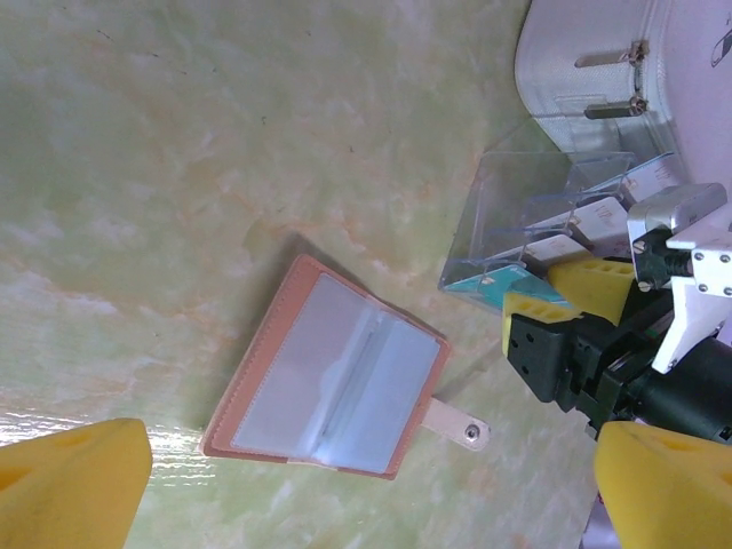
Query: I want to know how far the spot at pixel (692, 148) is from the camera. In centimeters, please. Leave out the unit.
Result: 32.6
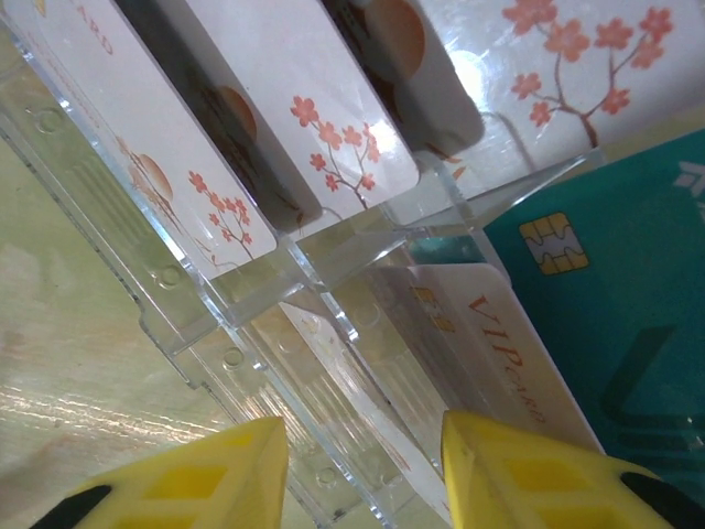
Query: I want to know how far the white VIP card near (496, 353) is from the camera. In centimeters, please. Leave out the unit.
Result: 8.0
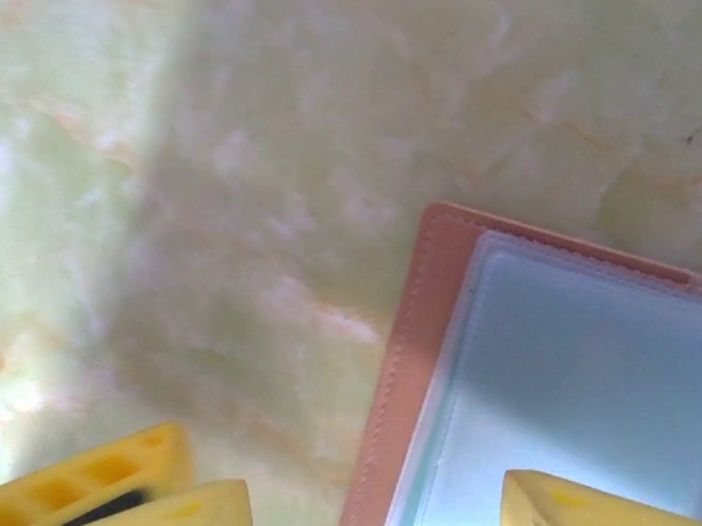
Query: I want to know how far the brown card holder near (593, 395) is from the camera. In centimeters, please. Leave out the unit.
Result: 11.6
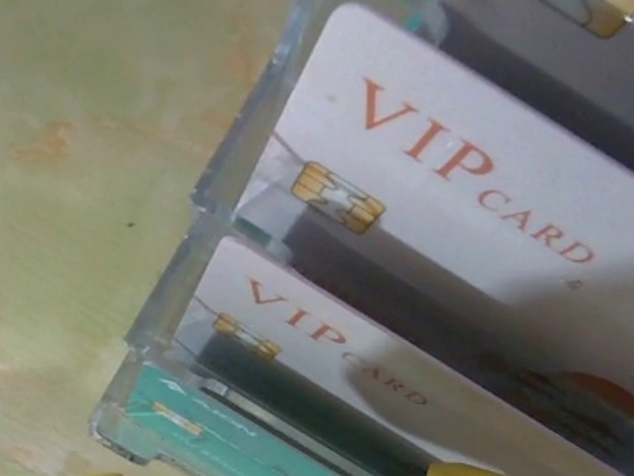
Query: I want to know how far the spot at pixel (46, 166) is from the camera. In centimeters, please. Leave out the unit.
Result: 14.6
